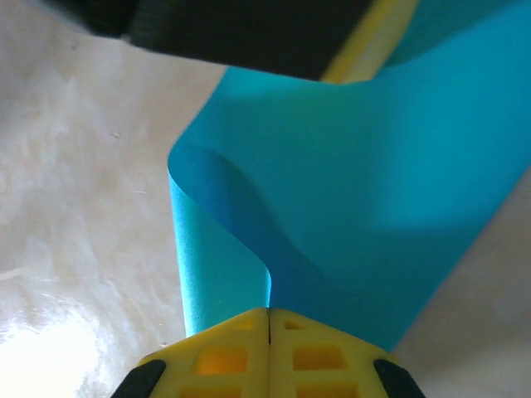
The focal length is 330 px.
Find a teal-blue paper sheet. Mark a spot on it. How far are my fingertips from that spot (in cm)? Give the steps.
Where the fingertips would meet: at (267, 325), depth ≈ 9.3 cm
Teal-blue paper sheet: at (328, 202), depth ≈ 10.2 cm
Ahead = object depth - fingertip depth = 10.2 - 9.3 = 0.9 cm
Right of the fingertips ≈ 1.9 cm
Down from the fingertips ≈ -3.5 cm
Distance = √(ahead² + right² + down²) = √(0.9² + 1.9² + (-3.5)²) = 4.1 cm
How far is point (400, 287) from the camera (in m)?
0.092
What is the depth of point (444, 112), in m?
0.088
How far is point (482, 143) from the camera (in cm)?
8.4
